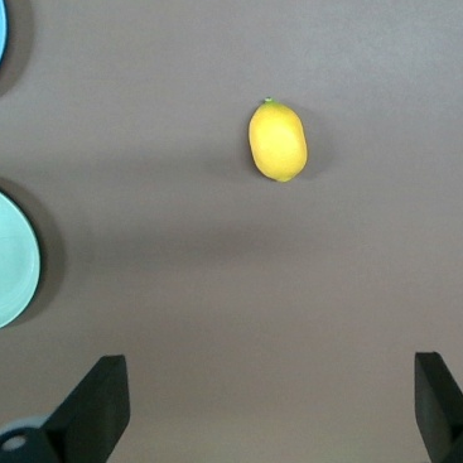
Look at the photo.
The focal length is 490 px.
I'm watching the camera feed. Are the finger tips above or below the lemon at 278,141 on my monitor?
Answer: In the photo, the finger tips are below the lemon at 278,141.
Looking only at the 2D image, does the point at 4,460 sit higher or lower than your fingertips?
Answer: The point at 4,460 is lower in the 2D image.
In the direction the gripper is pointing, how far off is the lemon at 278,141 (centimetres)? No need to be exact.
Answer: Still 36 cm.
